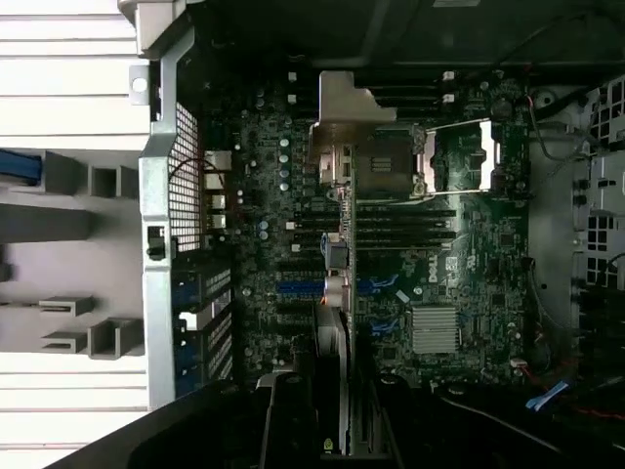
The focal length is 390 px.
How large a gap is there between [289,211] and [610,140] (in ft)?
0.99

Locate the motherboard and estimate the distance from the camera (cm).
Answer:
[469, 265], 37.0 cm

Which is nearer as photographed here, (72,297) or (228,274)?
(228,274)

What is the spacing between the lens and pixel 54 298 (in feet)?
1.24

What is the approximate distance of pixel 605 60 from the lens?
0.35 metres

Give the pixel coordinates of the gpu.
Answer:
(337,294)

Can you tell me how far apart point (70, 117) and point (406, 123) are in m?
0.34

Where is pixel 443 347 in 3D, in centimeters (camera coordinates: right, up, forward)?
(12.7, -10.4, 36.8)

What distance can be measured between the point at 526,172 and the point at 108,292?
16.82 inches

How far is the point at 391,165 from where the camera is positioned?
365mm

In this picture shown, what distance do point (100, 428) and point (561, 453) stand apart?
0.45 metres

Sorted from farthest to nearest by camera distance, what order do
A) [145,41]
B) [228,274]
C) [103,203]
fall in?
[103,203] > [228,274] > [145,41]

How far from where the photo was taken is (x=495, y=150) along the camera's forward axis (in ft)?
1.02

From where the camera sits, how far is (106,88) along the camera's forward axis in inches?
15.18

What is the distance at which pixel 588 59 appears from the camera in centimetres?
34.5

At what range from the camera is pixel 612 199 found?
287 millimetres

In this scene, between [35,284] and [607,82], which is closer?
[607,82]

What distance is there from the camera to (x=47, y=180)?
0.35 m

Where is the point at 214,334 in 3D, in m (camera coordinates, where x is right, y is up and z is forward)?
(-0.075, -0.073, 0.296)
